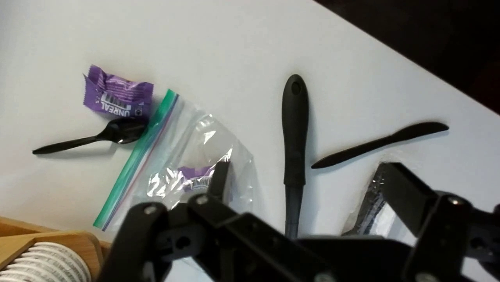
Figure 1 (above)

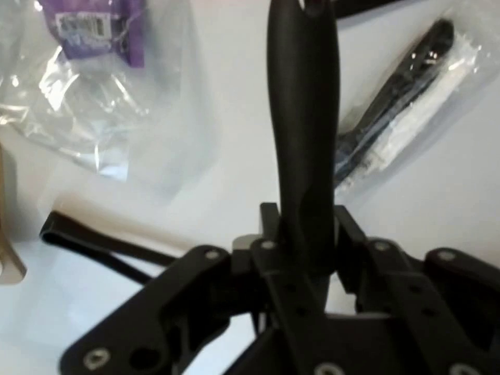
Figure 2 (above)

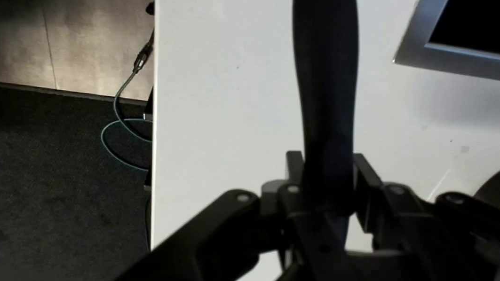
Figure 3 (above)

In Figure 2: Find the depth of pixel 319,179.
approx. 13.8 centimeters
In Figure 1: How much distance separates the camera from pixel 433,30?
approx. 115.1 centimeters
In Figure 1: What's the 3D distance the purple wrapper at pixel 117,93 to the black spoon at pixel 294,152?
approx. 19.9 centimeters
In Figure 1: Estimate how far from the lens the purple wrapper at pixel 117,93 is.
approx. 30.4 centimeters
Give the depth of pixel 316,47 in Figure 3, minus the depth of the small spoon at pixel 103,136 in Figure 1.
-19.0 centimeters
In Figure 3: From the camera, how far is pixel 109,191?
approx. 137.2 centimeters
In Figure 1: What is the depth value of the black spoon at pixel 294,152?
approx. 30.4 centimeters
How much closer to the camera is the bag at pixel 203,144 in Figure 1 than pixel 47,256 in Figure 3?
125.9 centimeters
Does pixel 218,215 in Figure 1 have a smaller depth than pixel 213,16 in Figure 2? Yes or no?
yes
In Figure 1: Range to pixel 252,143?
approx. 33.0 centimeters
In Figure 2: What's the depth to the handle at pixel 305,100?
approx. 12.8 centimeters
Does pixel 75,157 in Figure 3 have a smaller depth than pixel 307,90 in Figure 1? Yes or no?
no
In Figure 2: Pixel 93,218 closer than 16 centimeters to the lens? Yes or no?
no
